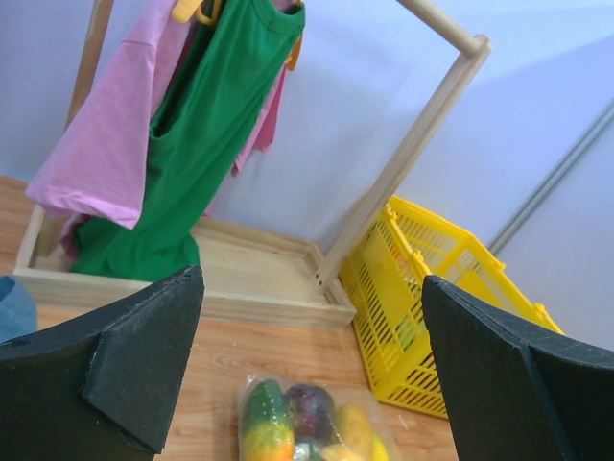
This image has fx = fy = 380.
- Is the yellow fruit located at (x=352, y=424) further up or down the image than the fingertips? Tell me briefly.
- The yellow fruit located at (x=352, y=424) is further down in the image.
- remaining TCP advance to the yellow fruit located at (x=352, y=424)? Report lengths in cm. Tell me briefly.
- The yellow fruit located at (x=352, y=424): 4.8 cm.
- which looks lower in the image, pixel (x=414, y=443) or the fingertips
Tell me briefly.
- Pixel (x=414, y=443) is lower in the image.
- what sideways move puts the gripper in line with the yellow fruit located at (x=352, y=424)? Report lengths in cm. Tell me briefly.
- 5.4 cm right, roughly.
